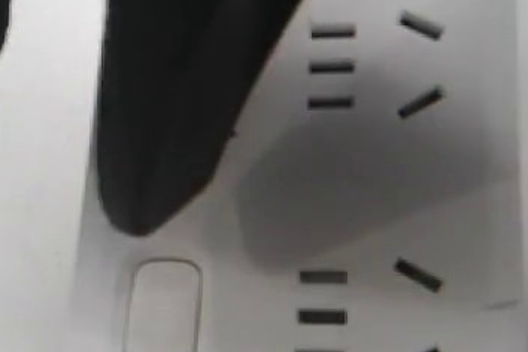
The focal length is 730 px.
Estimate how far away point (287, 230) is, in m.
0.118
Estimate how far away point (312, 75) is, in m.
0.126
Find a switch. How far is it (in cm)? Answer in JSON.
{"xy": [166, 285], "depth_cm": 11.7}
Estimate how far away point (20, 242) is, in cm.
15.2
